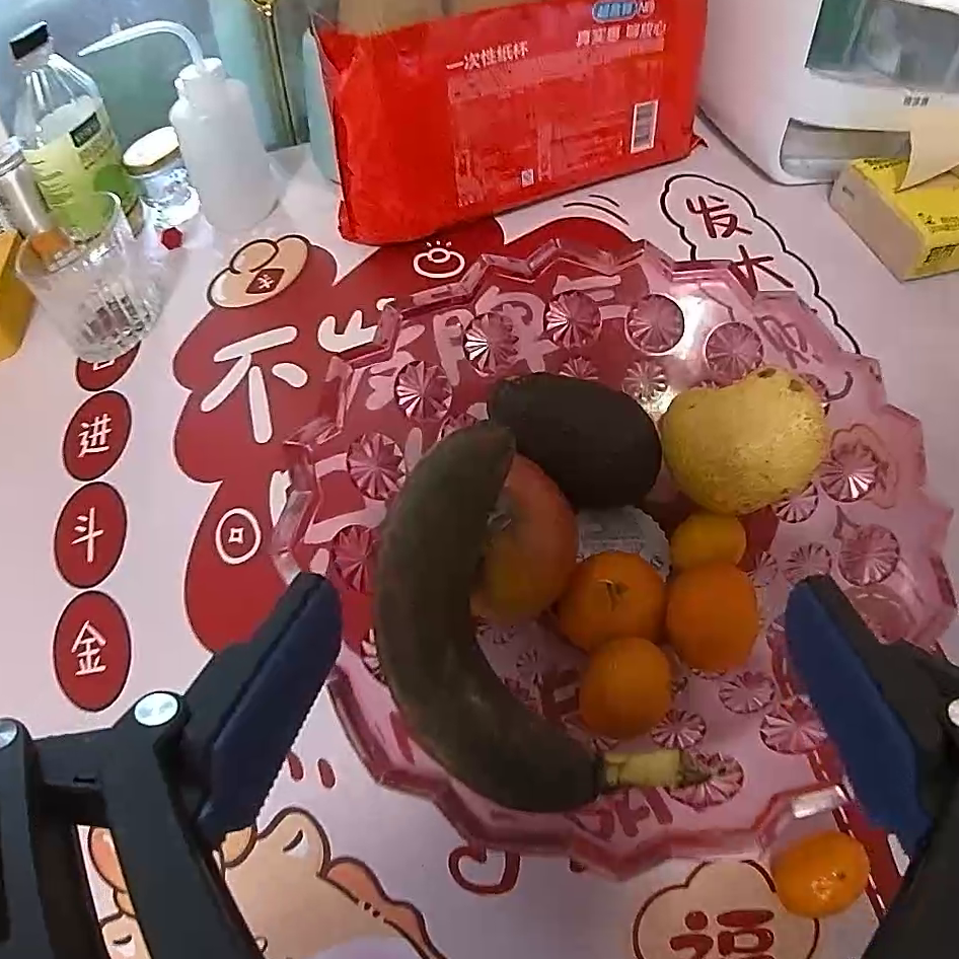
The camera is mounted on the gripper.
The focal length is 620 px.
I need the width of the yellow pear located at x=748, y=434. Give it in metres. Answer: 0.072 metres
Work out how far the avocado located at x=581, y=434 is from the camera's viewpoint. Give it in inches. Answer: Roughly 10.3 inches.
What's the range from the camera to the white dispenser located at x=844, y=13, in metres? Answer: Roughly 0.331 metres from the viewpoint.
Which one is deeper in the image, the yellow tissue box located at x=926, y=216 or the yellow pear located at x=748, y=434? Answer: The yellow tissue box is the more distant one.
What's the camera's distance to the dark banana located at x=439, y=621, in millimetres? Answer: 184 millimetres, roughly.
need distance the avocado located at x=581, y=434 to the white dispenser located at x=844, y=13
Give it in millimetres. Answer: That's roughly 349 millimetres.
